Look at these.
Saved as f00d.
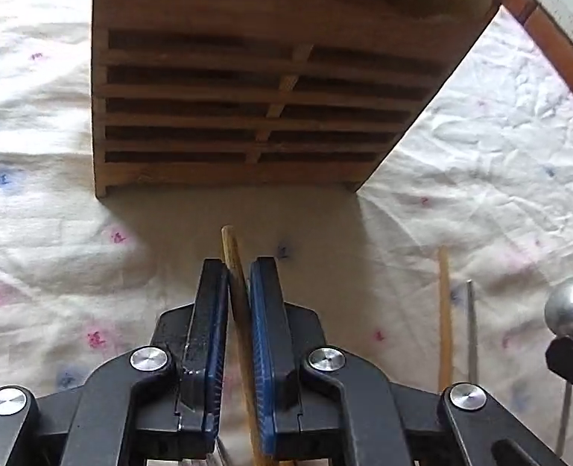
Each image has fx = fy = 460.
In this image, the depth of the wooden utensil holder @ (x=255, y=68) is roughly fifteen centimetres.
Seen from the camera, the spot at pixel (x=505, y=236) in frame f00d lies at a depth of twenty-eight centimetres.
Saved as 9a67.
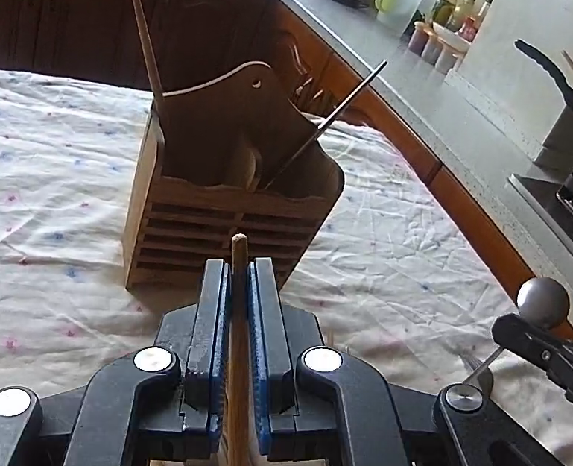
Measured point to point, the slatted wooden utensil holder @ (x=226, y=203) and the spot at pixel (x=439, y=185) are fifty-six centimetres apart.
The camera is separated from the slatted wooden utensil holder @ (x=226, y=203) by thirty-two centimetres.
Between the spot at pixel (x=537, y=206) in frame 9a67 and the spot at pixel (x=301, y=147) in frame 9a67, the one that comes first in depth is the spot at pixel (x=301, y=147) in frame 9a67.
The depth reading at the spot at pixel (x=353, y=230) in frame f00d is twenty-four centimetres.
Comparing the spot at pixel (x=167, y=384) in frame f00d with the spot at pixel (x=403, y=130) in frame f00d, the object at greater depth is the spot at pixel (x=403, y=130) in frame f00d.
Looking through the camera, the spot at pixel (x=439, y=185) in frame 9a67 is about seventy-eight centimetres away.
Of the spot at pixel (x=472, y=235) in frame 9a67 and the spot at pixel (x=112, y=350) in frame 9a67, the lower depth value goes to the spot at pixel (x=112, y=350) in frame 9a67.
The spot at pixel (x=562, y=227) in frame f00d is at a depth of thirty centimetres.
